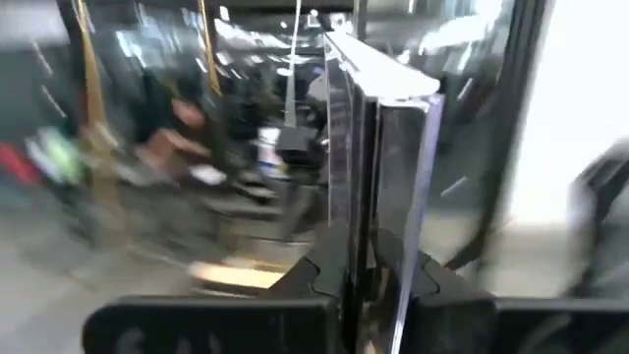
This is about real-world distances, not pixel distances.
Q1. What's the as-the-crow-flies distance from pixel [129, 304] to pixel [407, 315]?
A1. about 47 millimetres

Q2. Determine whether pixel [31, 40] is located at a distance greater than 900 millimetres from the camera.
A2. yep

Q3. Estimate how far from the lens pixel [129, 304] is.
A3. about 36 millimetres

Q4. Tell me how far into the scene pixel [407, 315] sits, measured from the camera.
A4. about 60 millimetres

Q5. Compared with pixel [526, 310], is pixel [23, 174] farther from the camera?
A5. yep

Q6. Tell me the distance from the camera to pixel [521, 304].
A6. about 35 millimetres

Q7. Guess how far pixel [26, 123] is from the lens.
A7. about 2198 millimetres

Q8. distance from pixel [26, 123] to pixel [23, 174]?
A8. about 376 millimetres

